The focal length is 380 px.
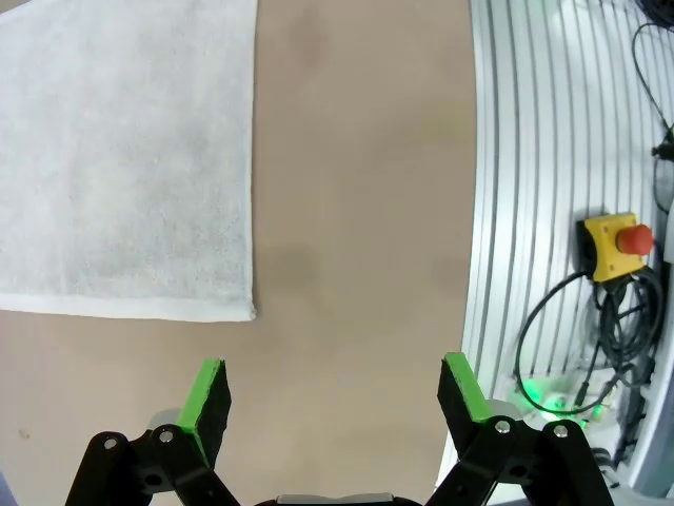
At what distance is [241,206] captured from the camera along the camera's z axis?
292 mm

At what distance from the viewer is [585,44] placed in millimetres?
401

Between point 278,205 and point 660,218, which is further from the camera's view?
point 660,218

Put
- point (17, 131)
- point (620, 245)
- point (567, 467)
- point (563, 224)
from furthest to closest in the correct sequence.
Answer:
point (563, 224)
point (620, 245)
point (17, 131)
point (567, 467)

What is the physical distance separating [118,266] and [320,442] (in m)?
0.24

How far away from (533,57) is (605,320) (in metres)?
0.37

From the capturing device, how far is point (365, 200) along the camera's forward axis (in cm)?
29.5

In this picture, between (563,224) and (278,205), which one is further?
(563,224)

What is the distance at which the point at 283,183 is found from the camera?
291 mm

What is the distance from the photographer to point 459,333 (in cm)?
31.5

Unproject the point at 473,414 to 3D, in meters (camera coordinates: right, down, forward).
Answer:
(0.040, 0.045, 0.100)

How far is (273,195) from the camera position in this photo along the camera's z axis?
0.959 ft

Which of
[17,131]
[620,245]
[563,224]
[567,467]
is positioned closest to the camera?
[567,467]

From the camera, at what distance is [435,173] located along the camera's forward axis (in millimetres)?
293

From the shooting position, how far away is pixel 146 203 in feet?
0.95

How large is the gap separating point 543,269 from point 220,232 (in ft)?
1.30

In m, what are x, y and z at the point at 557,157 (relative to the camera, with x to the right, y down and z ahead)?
(0.287, -0.131, 0.425)

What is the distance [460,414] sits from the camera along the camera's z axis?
0.11 m

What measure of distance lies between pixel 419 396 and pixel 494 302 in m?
0.19

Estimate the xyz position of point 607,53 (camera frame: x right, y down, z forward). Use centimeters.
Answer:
(40.3, -30.5, 40.4)

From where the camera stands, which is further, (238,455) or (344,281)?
(238,455)

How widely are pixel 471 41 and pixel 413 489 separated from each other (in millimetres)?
431

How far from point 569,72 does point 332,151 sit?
38.2 centimetres
